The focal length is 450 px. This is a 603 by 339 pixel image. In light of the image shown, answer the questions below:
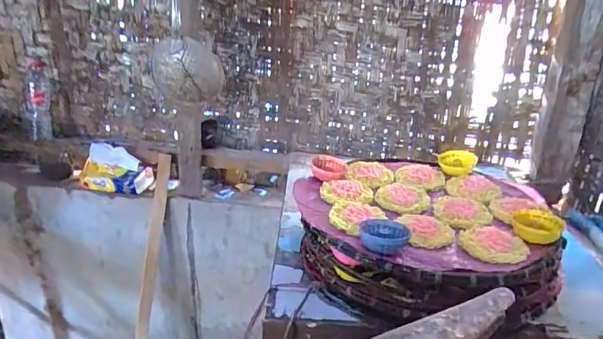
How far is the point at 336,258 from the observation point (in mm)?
563

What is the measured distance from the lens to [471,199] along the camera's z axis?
2.224 ft

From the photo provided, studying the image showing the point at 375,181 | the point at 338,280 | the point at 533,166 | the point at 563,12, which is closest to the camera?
the point at 338,280

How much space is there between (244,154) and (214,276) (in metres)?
0.409

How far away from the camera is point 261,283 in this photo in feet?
4.570

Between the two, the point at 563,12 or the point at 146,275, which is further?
the point at 146,275

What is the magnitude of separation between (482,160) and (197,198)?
858 mm

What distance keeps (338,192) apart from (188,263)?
0.876 m

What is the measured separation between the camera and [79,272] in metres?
1.411

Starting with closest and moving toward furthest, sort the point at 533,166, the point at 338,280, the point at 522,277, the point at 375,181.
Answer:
the point at 522,277 < the point at 338,280 < the point at 375,181 < the point at 533,166

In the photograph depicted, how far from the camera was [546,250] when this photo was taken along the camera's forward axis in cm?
53.9

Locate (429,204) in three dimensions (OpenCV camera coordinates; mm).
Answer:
(185, 51, 643)

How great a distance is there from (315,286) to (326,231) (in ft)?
0.297

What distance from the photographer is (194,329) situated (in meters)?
1.500

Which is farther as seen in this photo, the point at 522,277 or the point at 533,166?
the point at 533,166

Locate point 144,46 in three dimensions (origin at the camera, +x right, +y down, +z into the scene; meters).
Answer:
(-0.448, -0.351, 1.272)

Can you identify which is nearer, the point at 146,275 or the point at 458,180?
the point at 458,180

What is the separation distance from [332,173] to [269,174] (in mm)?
669

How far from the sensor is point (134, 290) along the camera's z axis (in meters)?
1.405

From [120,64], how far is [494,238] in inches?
44.67

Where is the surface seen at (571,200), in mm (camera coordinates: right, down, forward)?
(749, 85, 1239)

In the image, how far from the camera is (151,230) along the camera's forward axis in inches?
53.67

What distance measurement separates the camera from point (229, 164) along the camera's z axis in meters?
1.371
